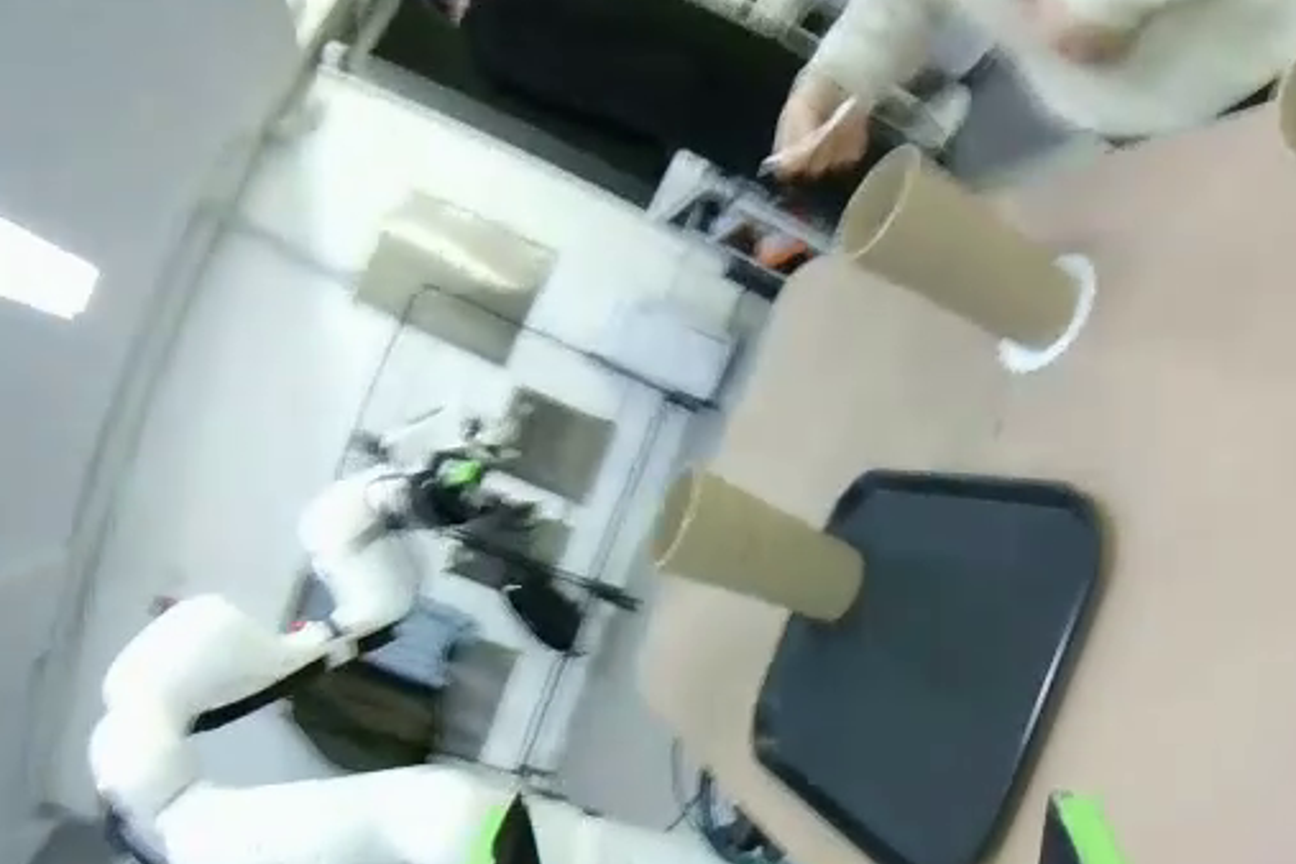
Operator: Give me the width of the cup at pixel (719, 538), please.
Robot: 6.9 centimetres
Operator: The cup at pixel (719, 538), length end to end?
Robot: 16.7 centimetres
Operator: Report the depth value at the cup at pixel (719, 538).
Robot: 67.1 centimetres
